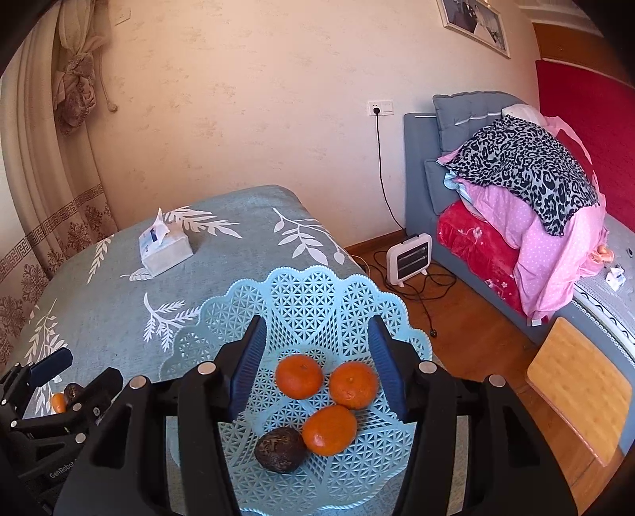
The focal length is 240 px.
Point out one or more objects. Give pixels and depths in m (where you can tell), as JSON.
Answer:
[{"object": "light blue lattice basket", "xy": [314, 294], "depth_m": 0.238}, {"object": "small heater", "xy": [409, 258], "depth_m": 1.250}, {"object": "dark wrinkled fruit", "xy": [279, 449], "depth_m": 0.131}, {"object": "wooden stool", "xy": [578, 389]}]

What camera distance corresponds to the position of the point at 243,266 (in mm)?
356

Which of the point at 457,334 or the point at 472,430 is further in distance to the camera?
the point at 457,334

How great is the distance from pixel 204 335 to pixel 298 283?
107 millimetres

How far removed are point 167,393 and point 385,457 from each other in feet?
0.436

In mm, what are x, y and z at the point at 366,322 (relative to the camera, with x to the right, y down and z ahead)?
(46, 56, 210)

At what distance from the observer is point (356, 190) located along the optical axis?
1368 mm

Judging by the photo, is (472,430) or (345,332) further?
(345,332)

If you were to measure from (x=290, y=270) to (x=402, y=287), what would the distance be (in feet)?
3.901

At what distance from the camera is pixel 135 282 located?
357mm

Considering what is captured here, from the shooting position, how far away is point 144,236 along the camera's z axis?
406 millimetres

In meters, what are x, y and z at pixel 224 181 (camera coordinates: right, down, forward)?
(-0.437, -0.386, 1.093)

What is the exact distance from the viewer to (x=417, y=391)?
68 millimetres

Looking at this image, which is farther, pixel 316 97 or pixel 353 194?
pixel 353 194

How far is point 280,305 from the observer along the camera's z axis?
0.796 ft

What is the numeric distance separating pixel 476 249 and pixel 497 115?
105.6 centimetres

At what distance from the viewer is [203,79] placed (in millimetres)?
803

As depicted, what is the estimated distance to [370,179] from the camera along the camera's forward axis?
1.366m
